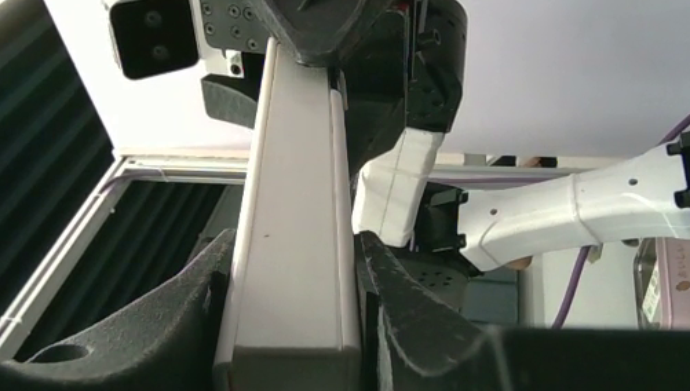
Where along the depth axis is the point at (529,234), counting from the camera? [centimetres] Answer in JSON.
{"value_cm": 52.3}

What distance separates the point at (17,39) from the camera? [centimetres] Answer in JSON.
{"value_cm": 254.8}

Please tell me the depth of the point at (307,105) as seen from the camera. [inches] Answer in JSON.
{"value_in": 6.6}

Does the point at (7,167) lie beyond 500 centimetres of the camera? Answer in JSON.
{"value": false}

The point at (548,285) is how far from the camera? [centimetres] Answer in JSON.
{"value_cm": 263.1}

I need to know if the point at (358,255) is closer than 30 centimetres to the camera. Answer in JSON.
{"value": true}

